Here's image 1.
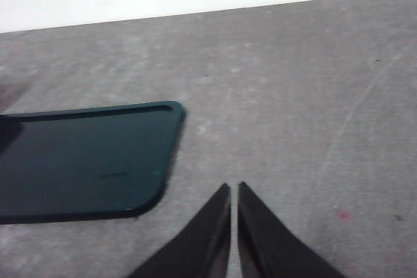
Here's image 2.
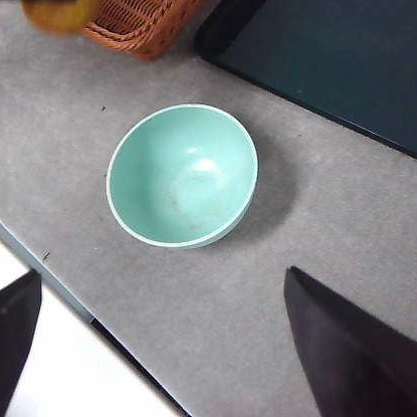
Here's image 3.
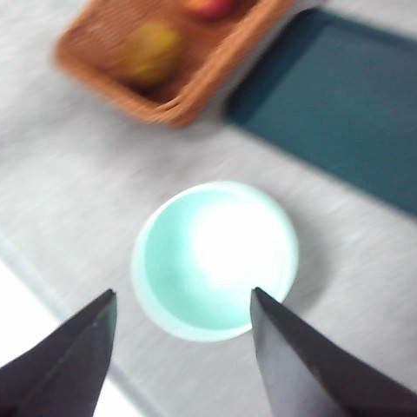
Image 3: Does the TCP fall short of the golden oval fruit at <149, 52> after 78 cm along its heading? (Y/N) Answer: N.
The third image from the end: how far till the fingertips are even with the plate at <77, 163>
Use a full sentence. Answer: Along the tool axis, the plate at <77, 163> sits beyond the tool tip by 18.4 cm.
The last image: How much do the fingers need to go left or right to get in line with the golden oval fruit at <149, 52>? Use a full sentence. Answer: To line the gripper up with the golden oval fruit at <149, 52>, it needs to move 3.2 cm to the left.
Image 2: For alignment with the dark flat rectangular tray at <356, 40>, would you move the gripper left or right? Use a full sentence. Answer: Relative to the gripper, the dark flat rectangular tray at <356, 40> is on the right.
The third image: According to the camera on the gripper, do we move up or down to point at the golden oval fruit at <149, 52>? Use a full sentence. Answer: Per the wrist feed, pointing the jaws at the golden oval fruit at <149, 52> needs a move up.
